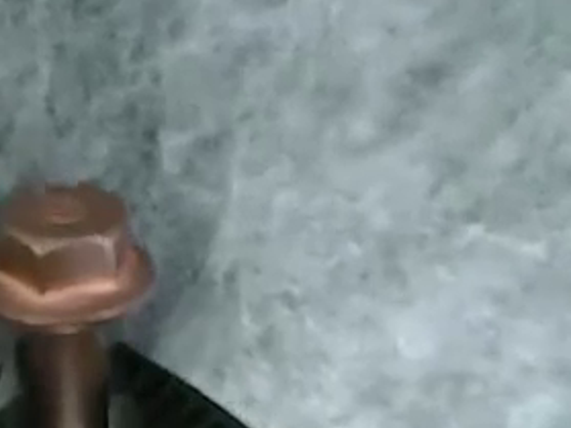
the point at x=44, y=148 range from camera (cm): 11
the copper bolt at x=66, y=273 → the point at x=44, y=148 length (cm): 2
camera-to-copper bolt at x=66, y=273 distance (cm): 10
